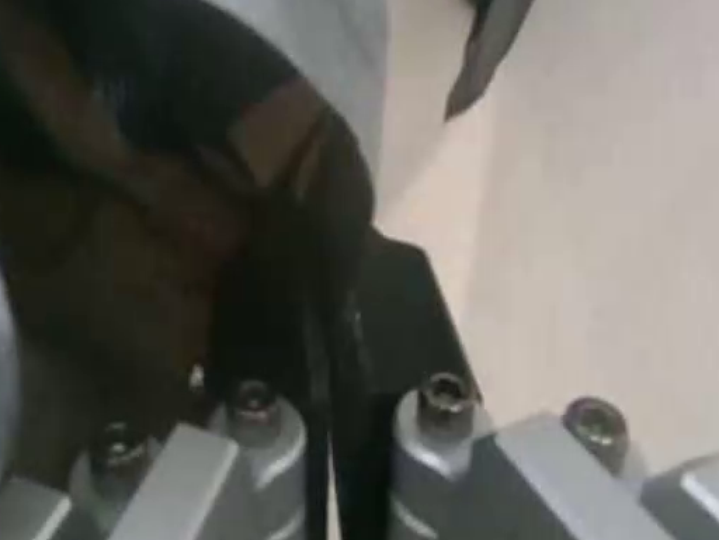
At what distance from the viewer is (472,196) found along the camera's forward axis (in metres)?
0.450

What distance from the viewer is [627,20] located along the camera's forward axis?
1.258ft

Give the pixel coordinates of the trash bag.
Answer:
(275, 252)

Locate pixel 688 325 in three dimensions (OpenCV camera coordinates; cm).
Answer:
(18.0, 2.2, 41.4)

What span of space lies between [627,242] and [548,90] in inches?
3.09

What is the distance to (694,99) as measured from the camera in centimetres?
38.0

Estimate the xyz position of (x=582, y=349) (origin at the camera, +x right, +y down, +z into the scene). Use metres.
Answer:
(0.134, 0.036, 0.448)

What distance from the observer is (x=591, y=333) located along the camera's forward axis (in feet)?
1.450

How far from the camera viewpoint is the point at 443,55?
0.432 metres

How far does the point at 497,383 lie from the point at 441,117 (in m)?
0.139

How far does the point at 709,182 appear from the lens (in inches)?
15.30

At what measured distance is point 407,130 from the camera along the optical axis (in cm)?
45.7

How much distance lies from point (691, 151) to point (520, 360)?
0.460ft

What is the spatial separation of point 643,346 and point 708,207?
0.072 metres

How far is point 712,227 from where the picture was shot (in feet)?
1.294
